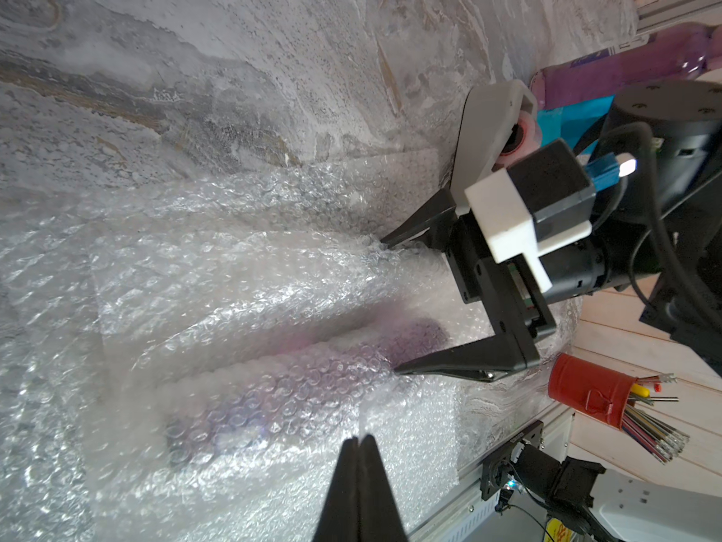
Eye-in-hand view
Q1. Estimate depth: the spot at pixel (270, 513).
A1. roughly 23.3 cm

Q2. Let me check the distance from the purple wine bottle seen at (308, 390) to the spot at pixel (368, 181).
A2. roughly 16.1 cm

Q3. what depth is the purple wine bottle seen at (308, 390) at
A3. roughly 22.5 cm

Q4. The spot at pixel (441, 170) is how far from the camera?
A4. roughly 30.3 cm

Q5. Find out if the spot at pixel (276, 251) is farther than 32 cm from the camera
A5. no

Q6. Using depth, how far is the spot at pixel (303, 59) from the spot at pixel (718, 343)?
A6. roughly 29.2 cm

